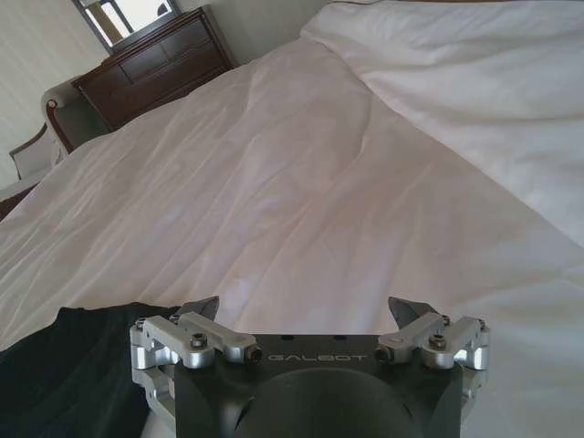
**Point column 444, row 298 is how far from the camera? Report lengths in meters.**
Around 0.241 meters

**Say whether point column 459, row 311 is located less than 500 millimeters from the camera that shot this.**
Yes

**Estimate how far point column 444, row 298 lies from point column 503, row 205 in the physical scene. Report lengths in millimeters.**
Around 100 millimeters

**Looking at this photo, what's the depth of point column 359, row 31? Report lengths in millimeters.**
Around 782 millimeters

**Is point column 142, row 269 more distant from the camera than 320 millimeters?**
Yes

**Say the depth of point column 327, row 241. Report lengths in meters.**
Around 0.327 meters

